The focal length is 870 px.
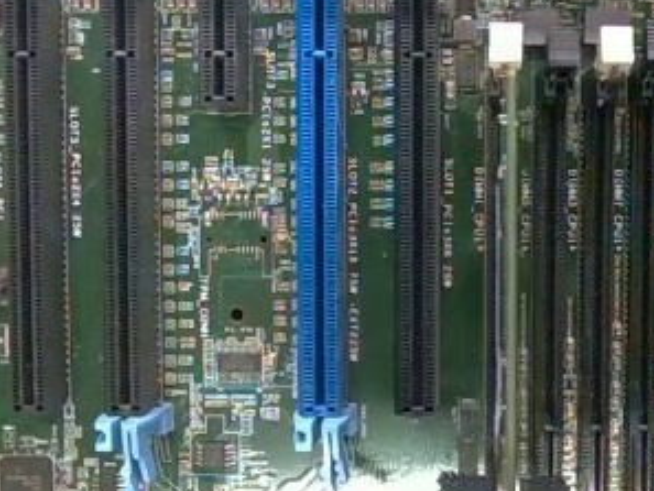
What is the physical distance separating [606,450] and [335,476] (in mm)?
59

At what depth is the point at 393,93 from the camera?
18.5cm

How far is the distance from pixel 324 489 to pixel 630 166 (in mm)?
98

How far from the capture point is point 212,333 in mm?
197

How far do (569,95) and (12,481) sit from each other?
148mm

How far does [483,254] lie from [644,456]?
0.057m

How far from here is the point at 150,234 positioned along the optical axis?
196mm

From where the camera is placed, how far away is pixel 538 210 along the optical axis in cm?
18.3

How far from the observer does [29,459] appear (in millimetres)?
204

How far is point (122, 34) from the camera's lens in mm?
189

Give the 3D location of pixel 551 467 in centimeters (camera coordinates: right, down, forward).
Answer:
(4.9, 4.9, 18.6)

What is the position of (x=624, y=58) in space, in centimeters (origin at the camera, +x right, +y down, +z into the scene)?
(5.8, -3.6, 16.1)

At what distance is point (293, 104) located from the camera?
7.53 inches

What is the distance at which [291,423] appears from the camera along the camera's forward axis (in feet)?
0.641

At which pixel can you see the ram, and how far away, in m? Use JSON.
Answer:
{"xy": [516, 309], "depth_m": 0.185}
